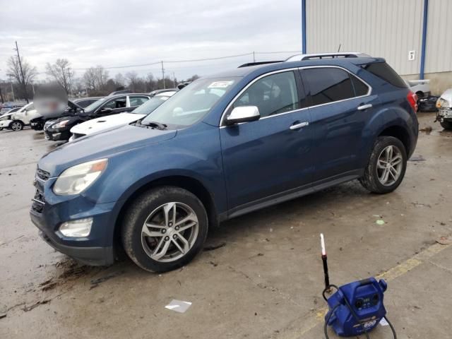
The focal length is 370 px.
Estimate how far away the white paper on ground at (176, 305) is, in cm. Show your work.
Opposite edges: (166, 304), (189, 308)
True size ≈ 17.9 cm
Size in the image = sqrt((189 - 166)^2 + (308 - 304)^2) = 23 px
Distance = focal length * true size / size in the image = 370 * 17.9 / 23 = 288.0 cm
